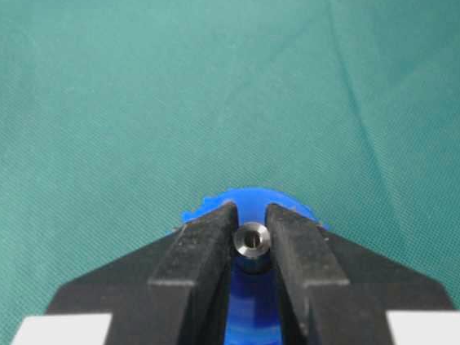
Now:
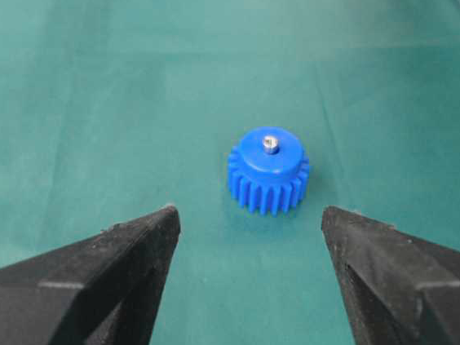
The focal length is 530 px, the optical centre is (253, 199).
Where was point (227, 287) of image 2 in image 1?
out of view
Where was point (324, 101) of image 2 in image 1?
[348, 73]
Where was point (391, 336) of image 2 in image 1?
on the gripper
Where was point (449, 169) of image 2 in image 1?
out of view
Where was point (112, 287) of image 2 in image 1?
on the gripper
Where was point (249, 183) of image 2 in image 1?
hidden
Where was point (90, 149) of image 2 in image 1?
out of view
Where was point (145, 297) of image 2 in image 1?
on the gripper
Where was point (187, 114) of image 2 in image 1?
[76, 126]
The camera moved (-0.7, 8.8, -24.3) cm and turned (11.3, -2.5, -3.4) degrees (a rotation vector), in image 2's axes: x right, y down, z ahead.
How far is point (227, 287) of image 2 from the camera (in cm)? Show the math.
Match in image 1: out of view, so can't triangulate
Depth: about 37.6 cm
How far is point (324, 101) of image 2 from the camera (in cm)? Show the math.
Match in image 1: (348, 73)
Lens distortion: small
Without the rotation = (348, 73) rotated by (-11.3, 2.5, 3.4) degrees = (374, 186)
Shift in y = 186 - 101 = 85 px
Pixels from centre = 186 - 199 = -13 px
Depth = (focal length * move down - pixels from centre * move ahead) / shift = (530 * 8.8 - (-13) * (-24.3)) / 85 = (4664 - 315.9) / 85 = 4348.1 / 85 = 51.2 cm
